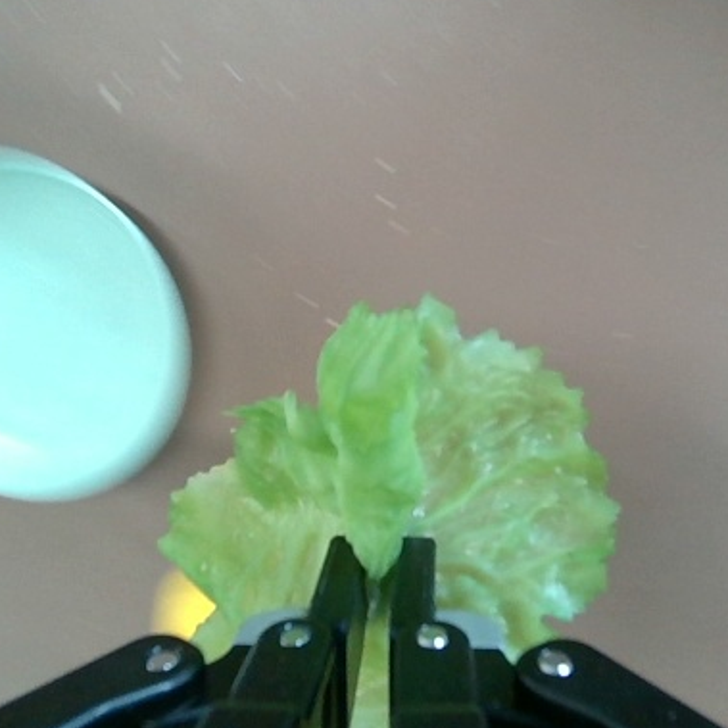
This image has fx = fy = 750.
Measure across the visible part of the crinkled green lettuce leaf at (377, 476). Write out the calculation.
Physical size ≈ 10.0 cm
Edge pixels: (191, 480), (606, 472)
Size in pixels = √((606 - 191)² + (480 - 472)²) = 415 px
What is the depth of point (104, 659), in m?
0.110
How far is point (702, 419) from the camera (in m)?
0.423
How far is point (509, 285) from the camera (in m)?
0.414
